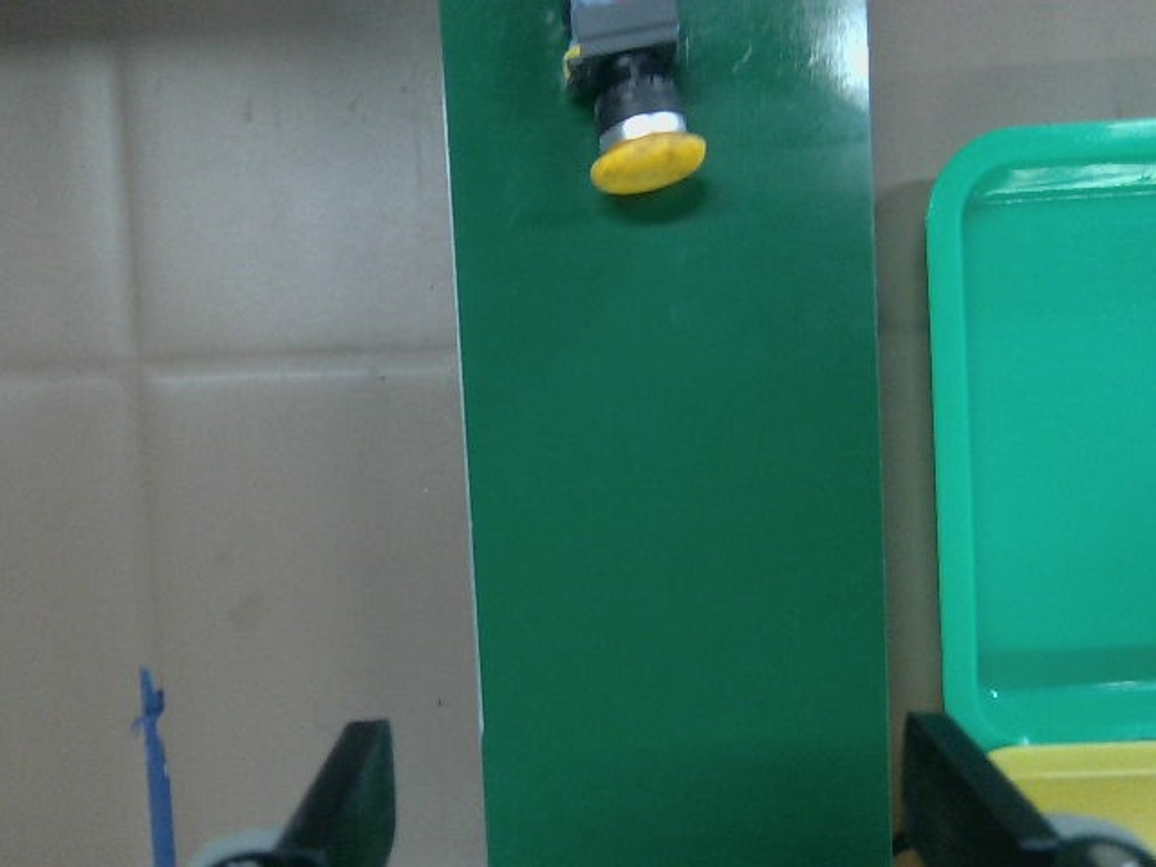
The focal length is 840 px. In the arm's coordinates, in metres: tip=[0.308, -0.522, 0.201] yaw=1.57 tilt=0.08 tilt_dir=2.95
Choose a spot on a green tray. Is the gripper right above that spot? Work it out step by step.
Green tray: pixel (1041, 217)
Going straight down, the gripper lands at: (612, 591)
Gap right in the image ~ 0.191 m
Gap up in the image ~ 0.145 m
Image right, in the arm's axes = (cos(yaw), sin(yaw)) = (cos(1.57), sin(1.57)) = (0.001, 1.000)
Image up, in the arm's axes = (-sin(yaw), cos(yaw)) = (-1.000, 0.001)
Move = gap right * image right + gap up * image up = 0.191 * (0.001, 1.000) + 0.145 * (-1.000, 0.001) = (-0.145, 0.191) m
New position = tip + move = (0.308, -0.522) + (-0.145, 0.191) = (0.163, -0.331) m
Length of the move = sqrt((-0.145)**2 + 0.191**2) = 0.240 m
Lined up (within 0.02 m)? 0.240 >= 0.02, so no
